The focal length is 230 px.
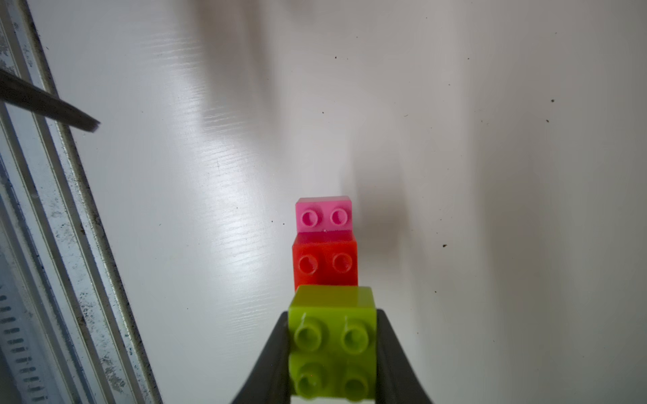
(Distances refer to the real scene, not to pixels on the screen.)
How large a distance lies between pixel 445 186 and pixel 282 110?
0.172m

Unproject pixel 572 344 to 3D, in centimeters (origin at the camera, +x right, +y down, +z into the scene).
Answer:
(27.7, 15.3, 25.4)

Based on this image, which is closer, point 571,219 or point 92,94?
point 92,94

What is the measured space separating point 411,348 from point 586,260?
20.6cm

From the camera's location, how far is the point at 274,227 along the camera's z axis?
224 millimetres

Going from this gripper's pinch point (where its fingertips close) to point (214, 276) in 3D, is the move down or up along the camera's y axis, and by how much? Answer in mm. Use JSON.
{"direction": "down", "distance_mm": 22}

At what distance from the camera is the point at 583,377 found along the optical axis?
10.26 inches

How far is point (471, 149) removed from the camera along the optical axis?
0.724 ft

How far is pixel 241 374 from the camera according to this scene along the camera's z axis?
0.804 feet

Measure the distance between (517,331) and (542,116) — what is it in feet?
0.699

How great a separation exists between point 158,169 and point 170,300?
123 millimetres

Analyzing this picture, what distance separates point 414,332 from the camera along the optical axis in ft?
0.804

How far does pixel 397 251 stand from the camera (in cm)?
23.2

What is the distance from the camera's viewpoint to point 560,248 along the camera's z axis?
9.39 inches

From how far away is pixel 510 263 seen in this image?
0.782 feet

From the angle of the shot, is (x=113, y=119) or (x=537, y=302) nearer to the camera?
(x=113, y=119)

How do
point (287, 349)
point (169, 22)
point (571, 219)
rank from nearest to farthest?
point (287, 349) < point (169, 22) < point (571, 219)

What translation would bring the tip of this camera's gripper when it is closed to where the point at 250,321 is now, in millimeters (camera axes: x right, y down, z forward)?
(-80, 68, 142)

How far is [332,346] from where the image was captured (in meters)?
0.076

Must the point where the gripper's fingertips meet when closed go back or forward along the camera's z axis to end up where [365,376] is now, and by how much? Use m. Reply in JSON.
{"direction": "back", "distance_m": 0.020}

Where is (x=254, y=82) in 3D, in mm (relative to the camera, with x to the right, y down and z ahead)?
(-65, -99, 205)

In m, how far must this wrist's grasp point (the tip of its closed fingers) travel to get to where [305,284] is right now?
0.019

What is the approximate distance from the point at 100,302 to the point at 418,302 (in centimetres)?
32.6

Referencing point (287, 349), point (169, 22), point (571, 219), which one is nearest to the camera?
point (287, 349)

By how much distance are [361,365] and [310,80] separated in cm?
20.3

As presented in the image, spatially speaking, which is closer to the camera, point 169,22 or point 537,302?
point 169,22

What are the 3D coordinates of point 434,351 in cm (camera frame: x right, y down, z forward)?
(11.9, 15.6, 24.9)
